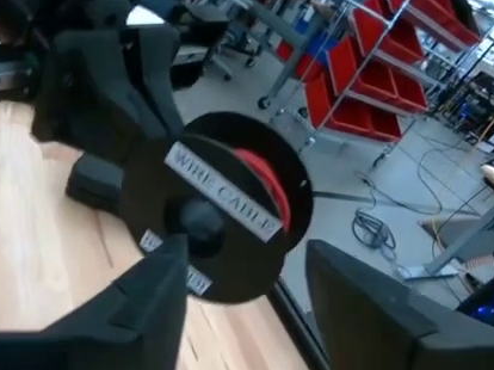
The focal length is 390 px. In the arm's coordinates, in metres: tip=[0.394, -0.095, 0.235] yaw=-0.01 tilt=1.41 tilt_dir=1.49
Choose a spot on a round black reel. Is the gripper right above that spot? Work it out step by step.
Round black reel: at (209, 202)
Where the gripper would land: below the image
Gap right in the image ≈ -0.011 m
Gap up in the image ≈ 0.026 m
Image right, in the arm's axes = (cos(yaw), sin(yaw)) = (cos(-0.01), sin(-0.01)) = (1.000, -0.010)
Image up, in the arm's axes = (-sin(yaw), cos(yaw)) = (0.010, 1.000)
Move = gap right * image right + gap up * image up = -0.011 * (1.000, -0.010) + 0.026 * (0.010, 1.000) = (-0.011, 0.026) m
Goal = tip + move = (0.394, -0.095) + (-0.011, 0.026) = (0.383, -0.069) m
Distance to move = sqrt((-0.011)^2 + 0.026^2) = 0.028 m
Lined up (within 0.02 m)? 0.028 >= 0.02, so no
